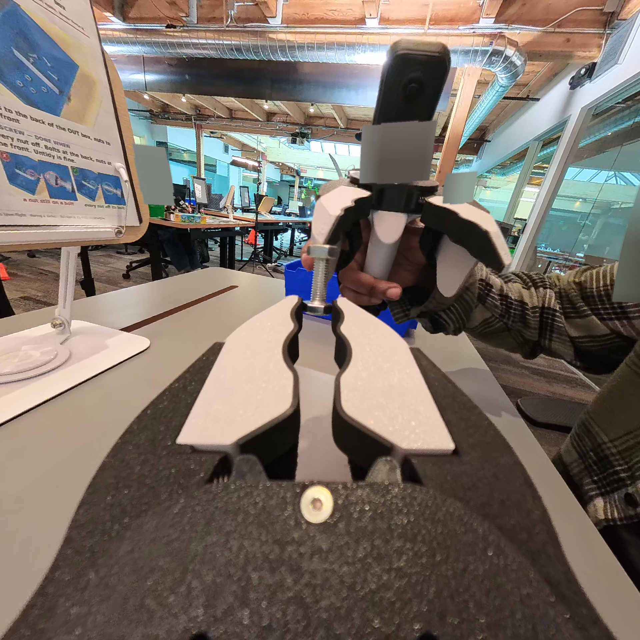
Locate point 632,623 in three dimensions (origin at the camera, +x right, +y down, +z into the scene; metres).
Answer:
(0.199, 0.194, 0.172)

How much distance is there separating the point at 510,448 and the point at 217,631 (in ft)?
0.218

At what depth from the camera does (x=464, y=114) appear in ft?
10.596

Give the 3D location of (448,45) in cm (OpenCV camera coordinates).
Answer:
(134.4, -286.4, 280.2)

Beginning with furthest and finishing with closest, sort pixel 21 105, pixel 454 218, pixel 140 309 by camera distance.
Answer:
pixel 140 309 → pixel 21 105 → pixel 454 218

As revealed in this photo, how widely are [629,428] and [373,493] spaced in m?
0.367

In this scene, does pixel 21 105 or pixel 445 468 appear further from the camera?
pixel 21 105

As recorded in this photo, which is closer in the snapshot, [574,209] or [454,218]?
[454,218]

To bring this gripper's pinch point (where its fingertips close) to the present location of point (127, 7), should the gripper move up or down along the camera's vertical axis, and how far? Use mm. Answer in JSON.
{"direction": "up", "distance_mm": 4406}

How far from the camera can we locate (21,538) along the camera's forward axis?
0.552 feet

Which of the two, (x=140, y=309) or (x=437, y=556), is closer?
(x=437, y=556)

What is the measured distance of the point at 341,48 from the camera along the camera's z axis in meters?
3.070

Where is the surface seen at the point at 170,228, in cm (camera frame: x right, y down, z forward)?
(-134.3, -81.9, 241.2)

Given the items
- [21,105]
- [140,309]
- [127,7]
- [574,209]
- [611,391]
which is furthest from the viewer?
[127,7]

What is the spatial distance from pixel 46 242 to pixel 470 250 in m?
0.383

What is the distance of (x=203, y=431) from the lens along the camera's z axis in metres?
0.065

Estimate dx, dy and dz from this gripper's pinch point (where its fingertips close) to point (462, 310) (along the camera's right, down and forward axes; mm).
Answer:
(173, -2, 181)

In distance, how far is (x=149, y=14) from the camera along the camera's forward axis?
3.747m

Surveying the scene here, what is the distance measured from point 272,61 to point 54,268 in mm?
3811

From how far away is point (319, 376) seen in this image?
1.251ft

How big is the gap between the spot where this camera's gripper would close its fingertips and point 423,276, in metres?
0.163

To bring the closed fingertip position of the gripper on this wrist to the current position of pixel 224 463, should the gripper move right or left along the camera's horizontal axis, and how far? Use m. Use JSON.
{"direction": "left", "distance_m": 0.021}

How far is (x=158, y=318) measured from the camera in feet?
1.575

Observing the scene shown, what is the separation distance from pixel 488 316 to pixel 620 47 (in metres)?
4.219

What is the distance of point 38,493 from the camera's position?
0.193 metres

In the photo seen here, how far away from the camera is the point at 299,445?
0.264m

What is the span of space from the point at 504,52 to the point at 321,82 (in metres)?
2.129
